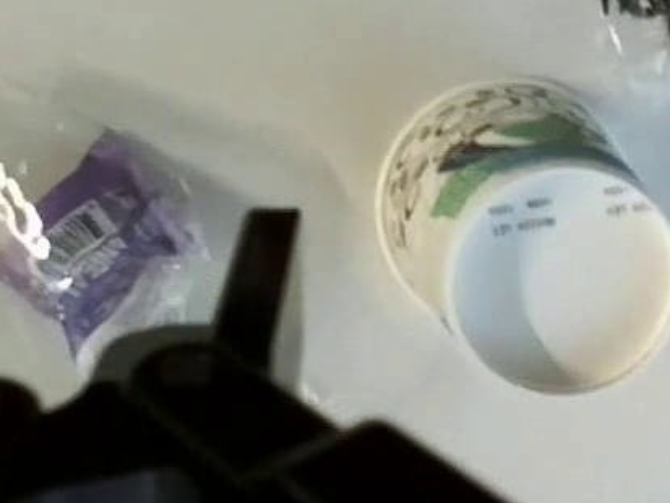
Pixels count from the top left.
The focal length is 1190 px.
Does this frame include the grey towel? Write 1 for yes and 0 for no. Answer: 0
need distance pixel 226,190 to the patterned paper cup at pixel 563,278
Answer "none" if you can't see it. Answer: 14.5 cm
